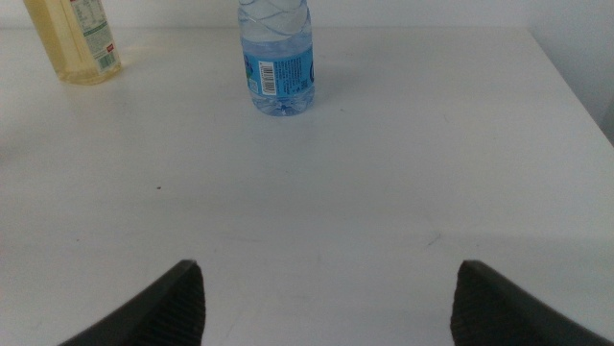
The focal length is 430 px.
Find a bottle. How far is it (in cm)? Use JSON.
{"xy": [273, 19], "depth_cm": 36.6}
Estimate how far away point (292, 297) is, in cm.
26.0
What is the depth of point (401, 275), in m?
0.268
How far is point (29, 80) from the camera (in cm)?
50.3
